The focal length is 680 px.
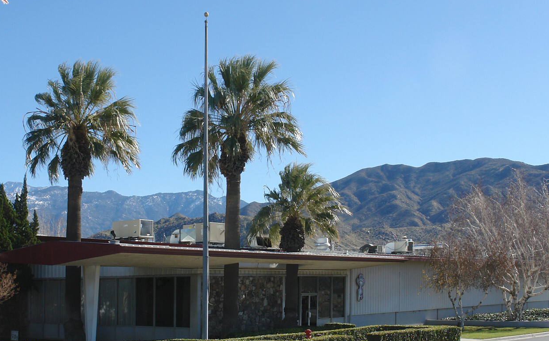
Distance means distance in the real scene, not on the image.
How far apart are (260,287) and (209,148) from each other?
22.5 feet

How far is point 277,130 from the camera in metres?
28.3

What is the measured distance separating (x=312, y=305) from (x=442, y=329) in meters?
8.07

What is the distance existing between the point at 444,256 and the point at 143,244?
16003 millimetres

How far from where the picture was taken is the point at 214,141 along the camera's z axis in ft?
89.8

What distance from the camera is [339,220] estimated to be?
111ft

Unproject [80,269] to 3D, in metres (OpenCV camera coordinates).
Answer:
(-7.76, 3.97, 26.84)

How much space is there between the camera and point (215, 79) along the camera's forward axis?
27620 mm

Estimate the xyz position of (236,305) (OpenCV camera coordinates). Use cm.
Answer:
(-149, 527, 2642)

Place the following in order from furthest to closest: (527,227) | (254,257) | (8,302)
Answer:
(527,227) → (8,302) → (254,257)

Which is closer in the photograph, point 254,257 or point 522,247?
point 254,257

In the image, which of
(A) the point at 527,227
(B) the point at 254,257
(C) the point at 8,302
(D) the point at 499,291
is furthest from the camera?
(D) the point at 499,291

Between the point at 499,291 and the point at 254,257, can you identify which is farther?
the point at 499,291

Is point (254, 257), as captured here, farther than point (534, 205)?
No

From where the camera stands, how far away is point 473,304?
4728 cm

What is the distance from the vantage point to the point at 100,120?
26.1 m

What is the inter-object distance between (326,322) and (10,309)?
49.7 ft

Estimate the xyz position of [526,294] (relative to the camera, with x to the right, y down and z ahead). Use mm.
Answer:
(14123, 6967, 39266)

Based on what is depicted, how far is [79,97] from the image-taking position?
25536 mm

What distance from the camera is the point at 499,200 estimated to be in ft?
179

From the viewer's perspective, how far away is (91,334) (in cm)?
2215

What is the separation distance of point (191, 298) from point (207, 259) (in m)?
5.83

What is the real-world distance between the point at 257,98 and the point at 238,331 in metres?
9.18
